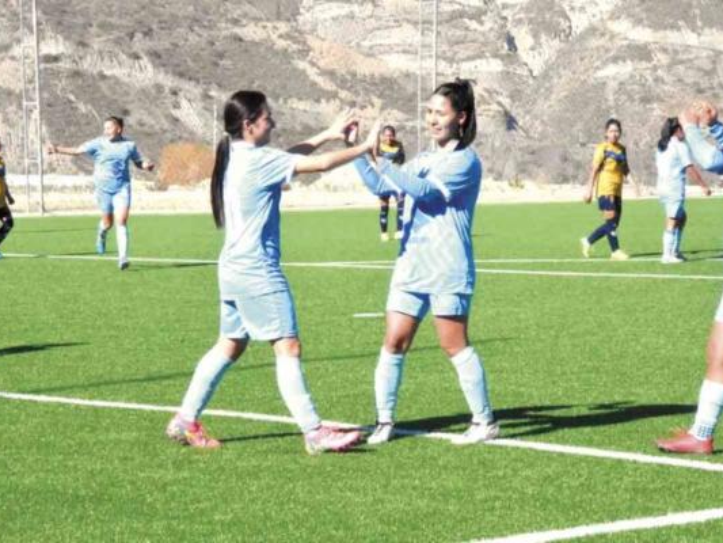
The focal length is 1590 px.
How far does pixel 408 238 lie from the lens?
8838 millimetres

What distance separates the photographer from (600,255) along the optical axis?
26.8 m

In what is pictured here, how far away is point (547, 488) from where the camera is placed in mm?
7679

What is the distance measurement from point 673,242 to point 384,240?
914 cm

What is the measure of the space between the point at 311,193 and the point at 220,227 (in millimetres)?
67912

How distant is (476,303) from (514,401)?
7.43 m

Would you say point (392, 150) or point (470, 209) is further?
point (392, 150)

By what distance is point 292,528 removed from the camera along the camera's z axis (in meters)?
6.84

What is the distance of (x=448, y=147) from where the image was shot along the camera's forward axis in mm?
8707

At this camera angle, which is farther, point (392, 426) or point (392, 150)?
point (392, 150)

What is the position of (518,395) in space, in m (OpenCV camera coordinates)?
(1.08, 0.85, 10.94)

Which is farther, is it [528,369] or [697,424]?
[528,369]

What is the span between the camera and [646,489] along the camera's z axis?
7664 mm

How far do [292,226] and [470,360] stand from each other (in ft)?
104

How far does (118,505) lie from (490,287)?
13479mm

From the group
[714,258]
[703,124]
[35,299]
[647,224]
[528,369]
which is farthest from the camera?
[647,224]

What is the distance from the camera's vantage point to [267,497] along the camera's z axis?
7508 millimetres

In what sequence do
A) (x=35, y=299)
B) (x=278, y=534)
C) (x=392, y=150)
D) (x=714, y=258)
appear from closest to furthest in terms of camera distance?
(x=278, y=534), (x=35, y=299), (x=714, y=258), (x=392, y=150)

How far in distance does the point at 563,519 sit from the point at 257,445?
8.05 ft

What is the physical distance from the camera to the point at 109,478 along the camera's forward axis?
26.3 ft

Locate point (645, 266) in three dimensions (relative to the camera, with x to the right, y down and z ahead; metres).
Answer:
(4.23, -0.07, 23.83)

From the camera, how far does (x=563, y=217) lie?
44.7m

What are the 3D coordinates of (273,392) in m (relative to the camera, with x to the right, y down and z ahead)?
(-0.61, 0.85, 11.10)
